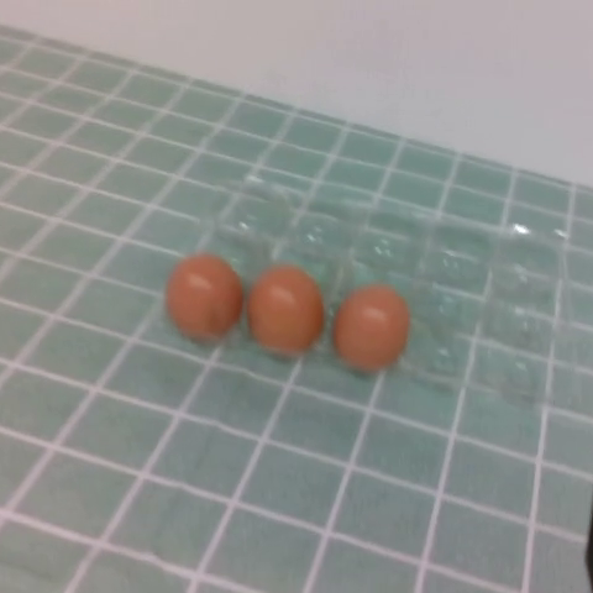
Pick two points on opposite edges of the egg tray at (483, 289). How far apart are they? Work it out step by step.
Physical size: about 24.9 cm
Edge pixels: (192, 245), (569, 323)
Size in pixels = sqrt((569 - 192)^2 + (323 - 245)^2) = 385 px
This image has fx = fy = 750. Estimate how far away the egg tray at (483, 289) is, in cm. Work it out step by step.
Depth = focal length * physical size / size in pixels = 750 * 24.9 / 385 = 48.5 cm
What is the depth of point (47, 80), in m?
0.606
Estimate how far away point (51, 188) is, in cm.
51.4
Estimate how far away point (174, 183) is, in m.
0.536
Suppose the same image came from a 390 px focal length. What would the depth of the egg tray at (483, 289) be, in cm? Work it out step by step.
Depth = focal length * physical size / size in pixels = 390 * 24.9 / 385 = 25.2 cm
